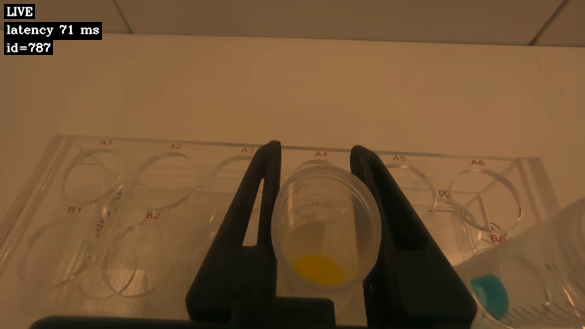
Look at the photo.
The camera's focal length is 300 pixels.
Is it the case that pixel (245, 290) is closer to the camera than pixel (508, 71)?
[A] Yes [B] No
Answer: A
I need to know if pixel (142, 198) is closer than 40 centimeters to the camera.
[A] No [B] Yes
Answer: B
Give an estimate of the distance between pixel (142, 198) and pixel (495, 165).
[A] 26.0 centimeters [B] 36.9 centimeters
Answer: A
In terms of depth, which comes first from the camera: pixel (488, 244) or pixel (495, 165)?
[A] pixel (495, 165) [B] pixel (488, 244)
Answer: B
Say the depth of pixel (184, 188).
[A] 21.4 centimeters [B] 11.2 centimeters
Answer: A
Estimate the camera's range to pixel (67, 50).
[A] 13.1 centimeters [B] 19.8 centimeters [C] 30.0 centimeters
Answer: C
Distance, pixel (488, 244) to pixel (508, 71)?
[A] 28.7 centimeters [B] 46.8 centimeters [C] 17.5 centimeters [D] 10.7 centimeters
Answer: C
